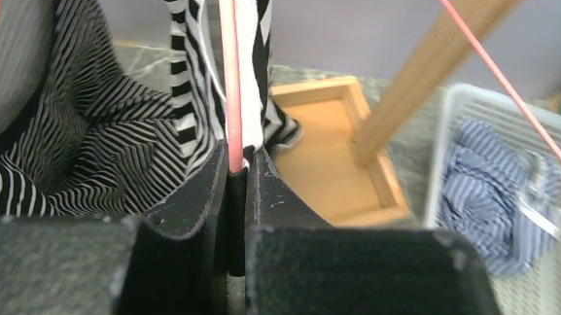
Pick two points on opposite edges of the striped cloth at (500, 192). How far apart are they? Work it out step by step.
True size: about 19.3 cm
Edges: (491, 273), (506, 145)
Size in pixels = sqrt((506 - 491)^2 + (273 - 145)^2) = 129 px
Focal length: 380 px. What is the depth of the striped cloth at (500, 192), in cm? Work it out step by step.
Depth = focal length * true size / size in pixels = 380 * 19.3 / 129 = 56.9 cm
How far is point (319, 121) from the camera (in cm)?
63.9
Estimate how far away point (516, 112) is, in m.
0.584
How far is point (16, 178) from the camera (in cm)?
23.6
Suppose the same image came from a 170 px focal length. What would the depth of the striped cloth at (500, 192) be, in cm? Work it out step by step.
Depth = focal length * true size / size in pixels = 170 * 19.3 / 129 = 25.4 cm
